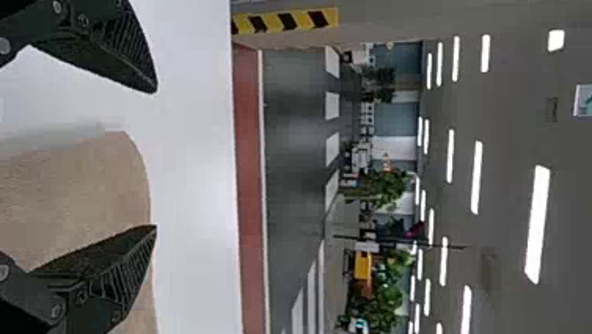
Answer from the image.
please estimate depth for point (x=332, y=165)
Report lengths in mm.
7652 millimeters
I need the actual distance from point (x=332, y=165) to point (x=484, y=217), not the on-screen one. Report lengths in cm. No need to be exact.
313 centimeters
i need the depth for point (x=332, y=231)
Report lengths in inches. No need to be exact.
280 inches
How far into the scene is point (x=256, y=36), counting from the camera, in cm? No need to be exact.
231 centimeters
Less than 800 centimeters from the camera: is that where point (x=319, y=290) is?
Yes
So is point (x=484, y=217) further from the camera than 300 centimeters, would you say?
Yes
